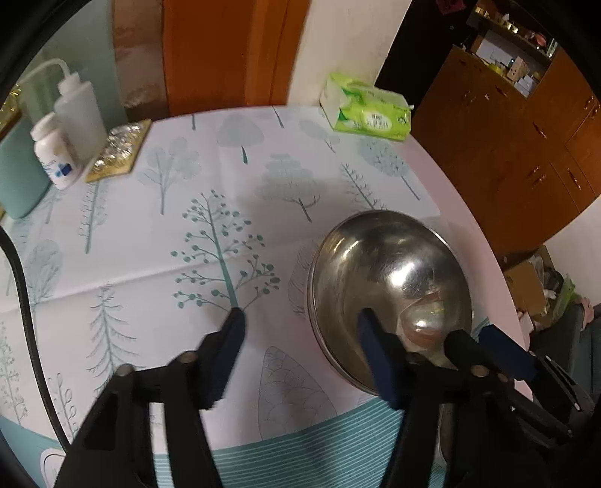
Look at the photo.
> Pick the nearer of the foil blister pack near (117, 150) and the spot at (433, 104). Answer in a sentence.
The foil blister pack near (117, 150) is nearer the lens.
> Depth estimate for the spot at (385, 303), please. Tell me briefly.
Maybe 0.155 m.
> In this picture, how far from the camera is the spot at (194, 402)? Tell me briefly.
0.056 m from the camera.
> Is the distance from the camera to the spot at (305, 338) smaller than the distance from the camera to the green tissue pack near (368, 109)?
Yes.
